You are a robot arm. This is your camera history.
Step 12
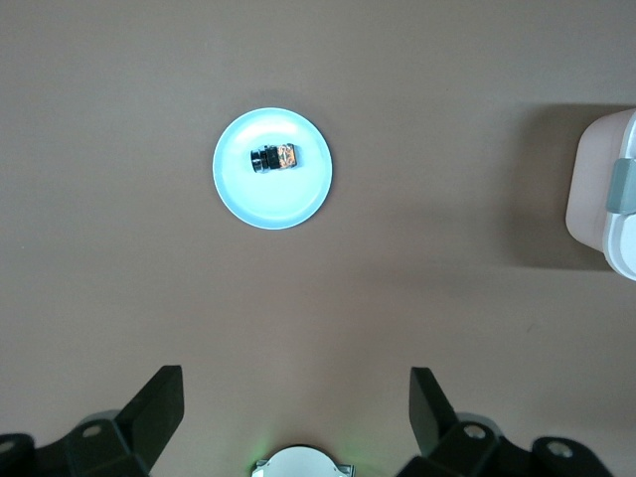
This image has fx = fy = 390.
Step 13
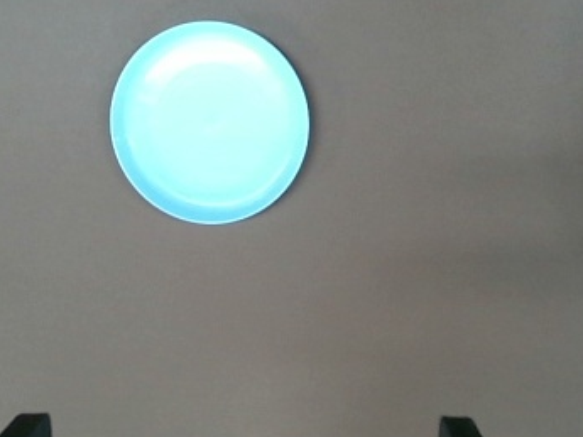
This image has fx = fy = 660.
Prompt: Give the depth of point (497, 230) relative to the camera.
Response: About 24.2in

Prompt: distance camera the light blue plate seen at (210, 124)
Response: About 24.1in

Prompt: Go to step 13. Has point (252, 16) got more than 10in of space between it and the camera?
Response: Yes

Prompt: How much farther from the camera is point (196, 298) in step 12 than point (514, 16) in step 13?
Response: 3.7in

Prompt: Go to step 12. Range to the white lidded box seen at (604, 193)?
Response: About 19.6in

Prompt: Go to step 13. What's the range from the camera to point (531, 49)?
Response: About 22.8in

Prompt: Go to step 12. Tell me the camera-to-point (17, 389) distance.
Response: About 28.4in

